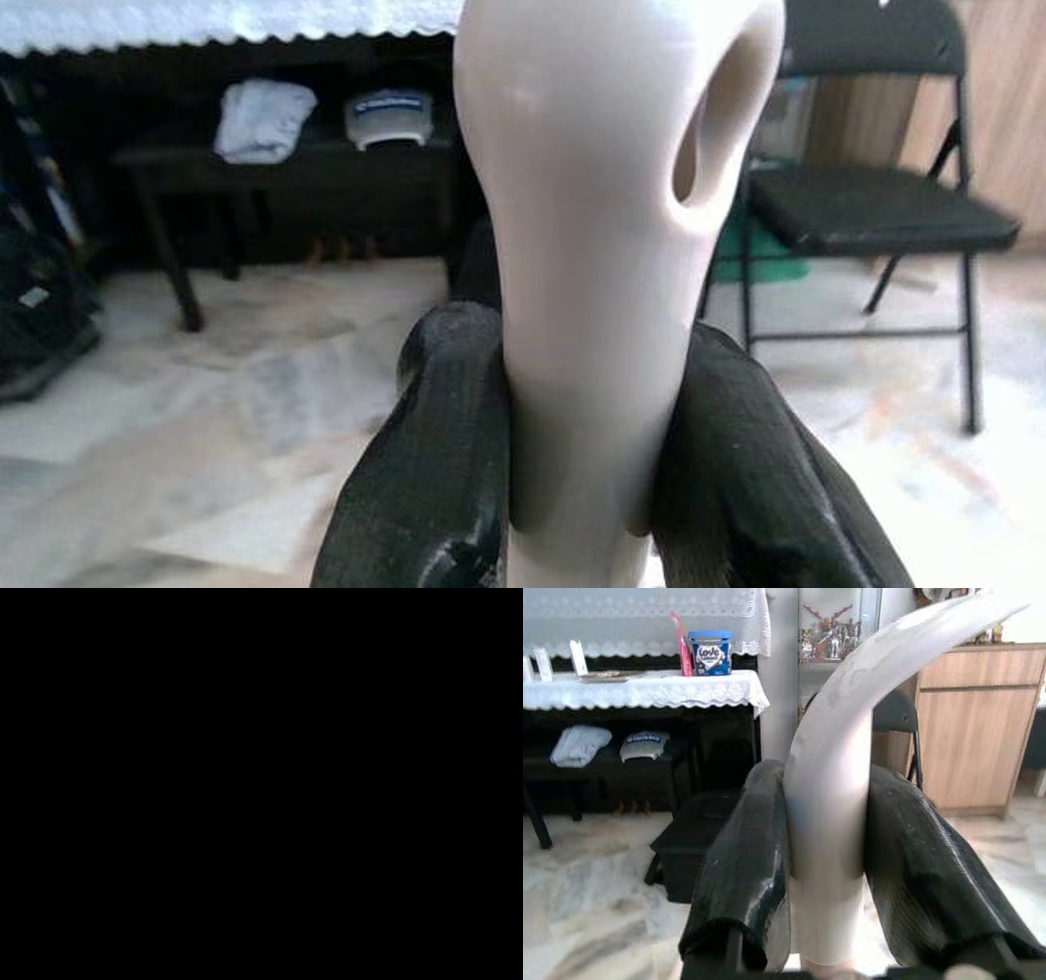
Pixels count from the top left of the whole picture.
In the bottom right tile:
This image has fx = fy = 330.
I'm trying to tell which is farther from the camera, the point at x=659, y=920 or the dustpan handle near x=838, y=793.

The point at x=659, y=920

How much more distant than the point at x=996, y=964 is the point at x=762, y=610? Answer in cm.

136.0 centimetres

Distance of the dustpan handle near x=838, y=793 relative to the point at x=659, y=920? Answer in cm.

122.8 centimetres

